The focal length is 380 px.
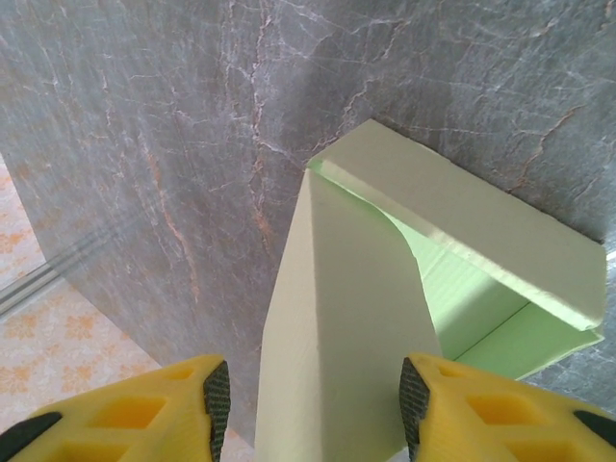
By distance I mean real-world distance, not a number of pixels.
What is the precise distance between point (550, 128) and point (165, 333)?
1.725 feet

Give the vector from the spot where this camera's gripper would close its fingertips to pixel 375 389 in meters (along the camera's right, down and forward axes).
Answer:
(0.016, 0.006, 0.002)

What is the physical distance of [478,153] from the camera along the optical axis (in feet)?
0.46

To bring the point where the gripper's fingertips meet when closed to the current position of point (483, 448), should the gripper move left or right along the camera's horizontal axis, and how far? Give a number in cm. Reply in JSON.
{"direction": "right", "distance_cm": 2.4}

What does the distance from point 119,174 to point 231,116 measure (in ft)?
0.54

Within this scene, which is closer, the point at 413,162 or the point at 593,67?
the point at 593,67

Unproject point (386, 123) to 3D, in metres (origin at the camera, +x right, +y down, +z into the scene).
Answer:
(0.031, -0.043, 0.155)

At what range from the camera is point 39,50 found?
269 mm

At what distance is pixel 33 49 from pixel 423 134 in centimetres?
29.3

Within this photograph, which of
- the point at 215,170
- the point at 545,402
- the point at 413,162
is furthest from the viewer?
the point at 215,170

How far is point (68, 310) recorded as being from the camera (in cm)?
72.7

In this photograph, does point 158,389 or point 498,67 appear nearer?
point 158,389

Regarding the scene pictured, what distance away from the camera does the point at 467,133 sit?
0.14 m

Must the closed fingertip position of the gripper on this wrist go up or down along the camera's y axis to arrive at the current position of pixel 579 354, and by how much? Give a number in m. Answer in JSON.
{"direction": "down", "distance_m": 0.022}

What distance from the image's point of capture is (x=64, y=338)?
70.1cm

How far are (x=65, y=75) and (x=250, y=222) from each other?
176 millimetres

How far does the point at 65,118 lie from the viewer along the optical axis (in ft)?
1.02

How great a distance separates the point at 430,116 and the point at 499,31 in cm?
3.6

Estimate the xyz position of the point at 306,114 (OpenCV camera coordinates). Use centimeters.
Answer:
(-0.2, -5.3, 17.4)

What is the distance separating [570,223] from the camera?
138 mm

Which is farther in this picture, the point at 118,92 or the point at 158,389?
the point at 118,92

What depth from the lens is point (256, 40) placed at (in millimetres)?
166

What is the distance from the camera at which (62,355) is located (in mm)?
686

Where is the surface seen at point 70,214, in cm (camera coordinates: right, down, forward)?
(-28.9, -1.6, 44.7)

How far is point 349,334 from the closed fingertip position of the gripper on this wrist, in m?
0.01

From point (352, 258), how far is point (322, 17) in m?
0.09

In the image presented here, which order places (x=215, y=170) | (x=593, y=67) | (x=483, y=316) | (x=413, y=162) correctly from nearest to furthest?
(x=593, y=67), (x=413, y=162), (x=483, y=316), (x=215, y=170)
